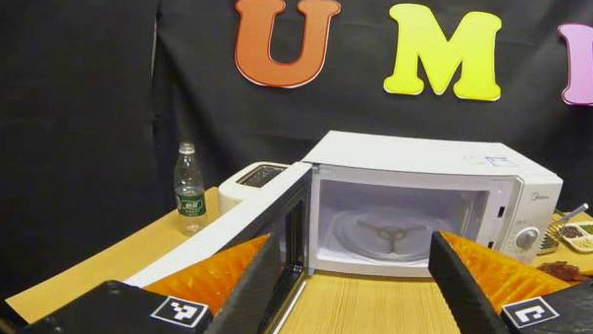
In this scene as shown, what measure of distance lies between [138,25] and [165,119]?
1.039 ft

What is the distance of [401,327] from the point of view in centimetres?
35.4

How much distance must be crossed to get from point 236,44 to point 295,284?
684mm

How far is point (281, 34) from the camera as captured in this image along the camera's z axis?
76.3cm

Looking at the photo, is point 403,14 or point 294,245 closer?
point 294,245

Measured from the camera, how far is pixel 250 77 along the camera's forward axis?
80.5 centimetres

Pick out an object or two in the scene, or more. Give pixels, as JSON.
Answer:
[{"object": "clear plastic bottle", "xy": [188, 188]}]

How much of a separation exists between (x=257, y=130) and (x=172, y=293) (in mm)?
757

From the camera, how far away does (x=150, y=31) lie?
75.9 cm

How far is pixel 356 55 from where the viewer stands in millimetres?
739

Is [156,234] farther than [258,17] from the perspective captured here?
No

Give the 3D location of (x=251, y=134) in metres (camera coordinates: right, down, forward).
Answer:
(-0.122, -0.097, 0.847)

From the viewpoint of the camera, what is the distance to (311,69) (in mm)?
770

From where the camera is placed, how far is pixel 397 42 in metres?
0.71

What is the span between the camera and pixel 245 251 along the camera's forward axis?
0.475ft

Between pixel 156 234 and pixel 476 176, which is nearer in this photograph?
pixel 476 176

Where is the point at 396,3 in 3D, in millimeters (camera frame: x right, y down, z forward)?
(249, -478, 680)

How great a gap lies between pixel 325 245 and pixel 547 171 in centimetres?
37.9
